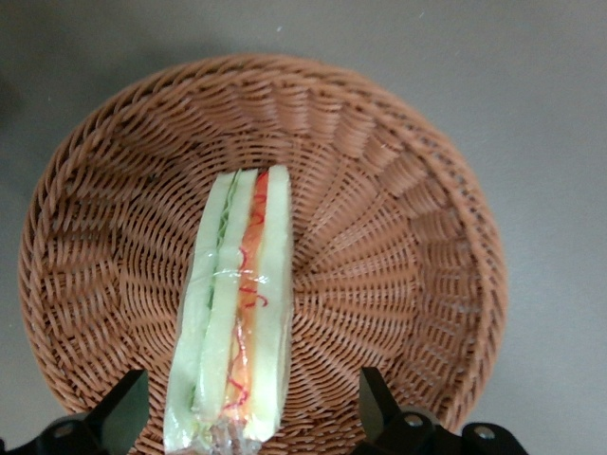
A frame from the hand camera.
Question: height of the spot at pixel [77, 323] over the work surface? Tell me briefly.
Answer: Measured up from the work surface, the spot at pixel [77, 323] is at 37 millimeters.

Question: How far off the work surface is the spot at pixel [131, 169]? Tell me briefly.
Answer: Relative to the work surface, the height of the spot at pixel [131, 169] is 27 millimeters.

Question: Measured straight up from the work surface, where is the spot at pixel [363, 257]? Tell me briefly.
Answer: The spot at pixel [363, 257] is 18 millimeters above the work surface.

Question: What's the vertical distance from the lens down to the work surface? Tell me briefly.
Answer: The camera is 262 millimeters above the work surface.

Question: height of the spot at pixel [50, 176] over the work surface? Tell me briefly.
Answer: The spot at pixel [50, 176] is 56 millimeters above the work surface.

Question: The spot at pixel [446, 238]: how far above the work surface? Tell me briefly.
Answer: The spot at pixel [446, 238] is 41 millimeters above the work surface.

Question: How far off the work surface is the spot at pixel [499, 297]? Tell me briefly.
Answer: Relative to the work surface, the height of the spot at pixel [499, 297] is 58 millimeters.

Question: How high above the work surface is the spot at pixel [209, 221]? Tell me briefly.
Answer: Relative to the work surface, the height of the spot at pixel [209, 221] is 61 millimeters.

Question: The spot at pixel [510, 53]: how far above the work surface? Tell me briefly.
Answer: Measured up from the work surface, the spot at pixel [510, 53] is at 0 millimeters.

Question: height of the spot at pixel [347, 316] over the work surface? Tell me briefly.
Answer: Measured up from the work surface, the spot at pixel [347, 316] is at 19 millimeters.

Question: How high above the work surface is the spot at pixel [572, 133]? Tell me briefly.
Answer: Measured up from the work surface, the spot at pixel [572, 133] is at 0 millimeters.

